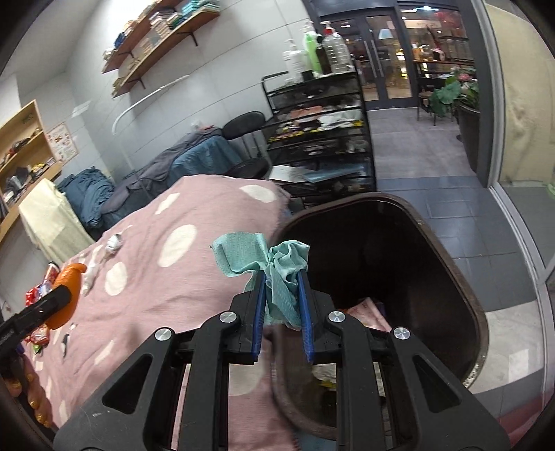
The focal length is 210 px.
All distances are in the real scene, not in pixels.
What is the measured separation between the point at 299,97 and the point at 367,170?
361 mm

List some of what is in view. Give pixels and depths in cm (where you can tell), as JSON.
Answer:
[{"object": "crumpled teal cloth wipe", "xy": [278, 267], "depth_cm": 11.8}, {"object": "dark trash bin", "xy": [461, 278], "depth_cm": 15.9}, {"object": "black wire cart", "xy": [323, 146]}, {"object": "peel", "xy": [74, 282]}]

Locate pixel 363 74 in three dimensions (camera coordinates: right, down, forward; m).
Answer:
(1.527, -2.789, 3.035)

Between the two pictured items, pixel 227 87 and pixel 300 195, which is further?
pixel 227 87

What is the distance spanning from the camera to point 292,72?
29.54 inches

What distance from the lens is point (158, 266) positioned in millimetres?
263

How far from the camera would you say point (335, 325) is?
0.236ft

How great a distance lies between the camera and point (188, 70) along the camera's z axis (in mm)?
1109

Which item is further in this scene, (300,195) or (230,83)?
(230,83)

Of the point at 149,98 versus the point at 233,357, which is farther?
the point at 149,98

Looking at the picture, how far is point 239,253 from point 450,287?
0.725 feet

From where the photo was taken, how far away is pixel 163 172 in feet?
3.033

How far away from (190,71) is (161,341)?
1.648m

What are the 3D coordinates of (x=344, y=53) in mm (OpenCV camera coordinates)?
(218, -592, 538)

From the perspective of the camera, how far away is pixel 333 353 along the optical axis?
63mm

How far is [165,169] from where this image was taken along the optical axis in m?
0.929

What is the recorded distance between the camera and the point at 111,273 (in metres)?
0.321

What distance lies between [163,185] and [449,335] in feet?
3.777
